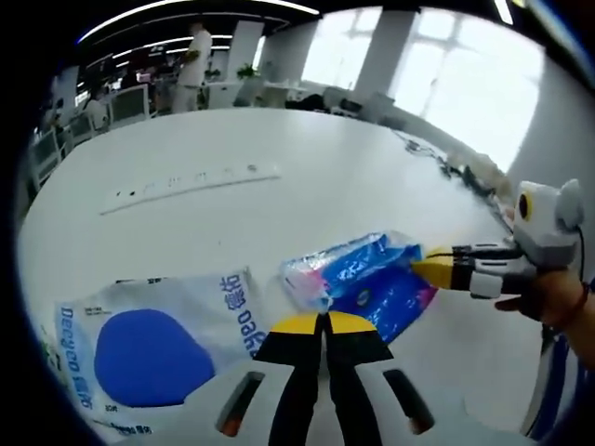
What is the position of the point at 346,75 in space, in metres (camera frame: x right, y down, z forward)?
(0.456, -2.442, 2.422)

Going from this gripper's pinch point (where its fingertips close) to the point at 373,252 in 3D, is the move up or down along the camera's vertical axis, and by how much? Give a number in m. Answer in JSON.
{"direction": "up", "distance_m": 0.030}

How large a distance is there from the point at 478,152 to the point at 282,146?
6.701 feet

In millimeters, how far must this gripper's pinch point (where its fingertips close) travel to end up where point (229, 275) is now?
69

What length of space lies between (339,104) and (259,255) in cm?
256.9

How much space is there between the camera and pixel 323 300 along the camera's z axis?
125 millimetres

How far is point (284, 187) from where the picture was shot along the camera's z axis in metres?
0.28

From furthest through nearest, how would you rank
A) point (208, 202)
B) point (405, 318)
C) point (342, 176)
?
point (342, 176) → point (208, 202) → point (405, 318)

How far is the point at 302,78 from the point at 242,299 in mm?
4425

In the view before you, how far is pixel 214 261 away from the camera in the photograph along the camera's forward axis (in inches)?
6.36

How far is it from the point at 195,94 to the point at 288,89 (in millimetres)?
1278

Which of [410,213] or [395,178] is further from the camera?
[395,178]

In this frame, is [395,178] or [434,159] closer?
[395,178]

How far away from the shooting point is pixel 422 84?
160.8cm

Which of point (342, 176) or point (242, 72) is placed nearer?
point (342, 176)

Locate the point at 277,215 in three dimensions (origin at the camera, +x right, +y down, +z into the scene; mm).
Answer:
(-47, -16, 229)

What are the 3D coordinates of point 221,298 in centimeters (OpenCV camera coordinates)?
(-7.0, 5.1, 12.5)

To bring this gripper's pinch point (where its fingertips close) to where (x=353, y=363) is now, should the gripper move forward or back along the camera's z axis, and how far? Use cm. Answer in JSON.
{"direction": "back", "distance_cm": 6.1}

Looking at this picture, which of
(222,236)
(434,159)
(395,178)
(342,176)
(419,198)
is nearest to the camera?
(222,236)

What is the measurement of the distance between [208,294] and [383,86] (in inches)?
112.78

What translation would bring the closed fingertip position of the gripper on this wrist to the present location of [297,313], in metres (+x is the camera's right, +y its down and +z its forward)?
(-0.014, 0.018, 0.024)

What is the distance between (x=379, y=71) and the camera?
6.377ft

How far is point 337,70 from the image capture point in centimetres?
251.1

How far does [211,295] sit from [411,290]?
0.17 m

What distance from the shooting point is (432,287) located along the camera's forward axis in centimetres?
17.4

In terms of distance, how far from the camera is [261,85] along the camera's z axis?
5.201 ft

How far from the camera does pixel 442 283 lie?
6.09 inches
